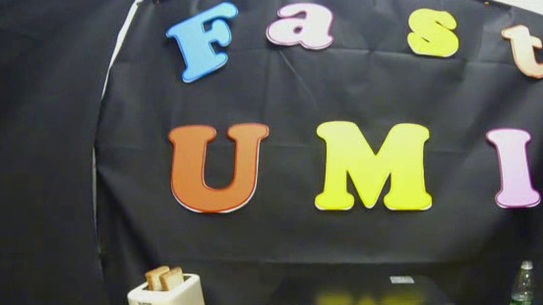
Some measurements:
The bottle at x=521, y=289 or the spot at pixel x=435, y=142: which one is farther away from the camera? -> the spot at pixel x=435, y=142
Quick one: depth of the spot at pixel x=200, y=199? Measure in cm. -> roughly 87.9 cm
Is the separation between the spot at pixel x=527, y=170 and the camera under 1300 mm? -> yes
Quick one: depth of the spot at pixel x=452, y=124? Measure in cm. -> roughly 83.4 cm
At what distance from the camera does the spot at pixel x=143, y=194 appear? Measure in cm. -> roughly 87.8 cm
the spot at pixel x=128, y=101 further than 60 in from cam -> no
